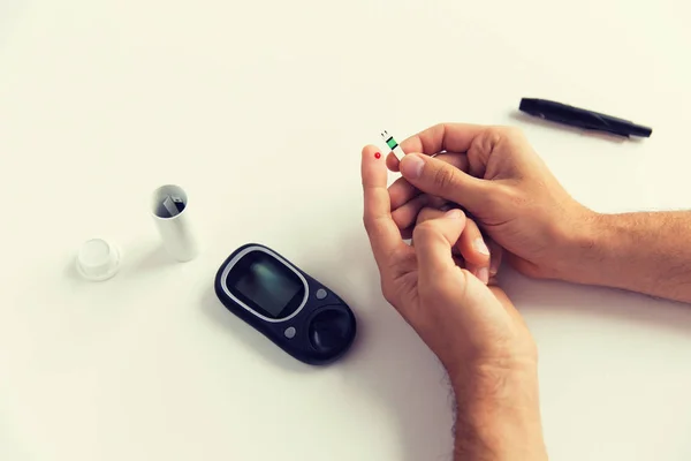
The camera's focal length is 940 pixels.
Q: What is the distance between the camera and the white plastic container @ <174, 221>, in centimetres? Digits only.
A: 61.2
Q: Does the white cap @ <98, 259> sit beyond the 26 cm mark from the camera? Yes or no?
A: Yes.
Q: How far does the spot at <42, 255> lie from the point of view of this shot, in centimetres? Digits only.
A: 64.9
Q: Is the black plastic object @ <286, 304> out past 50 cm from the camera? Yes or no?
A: Yes.
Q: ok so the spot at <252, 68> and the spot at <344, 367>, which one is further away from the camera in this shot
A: spot at <252, 68>
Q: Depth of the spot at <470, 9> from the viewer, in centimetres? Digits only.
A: 76.8
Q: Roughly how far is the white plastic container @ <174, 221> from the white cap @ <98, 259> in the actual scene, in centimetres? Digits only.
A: 6.6
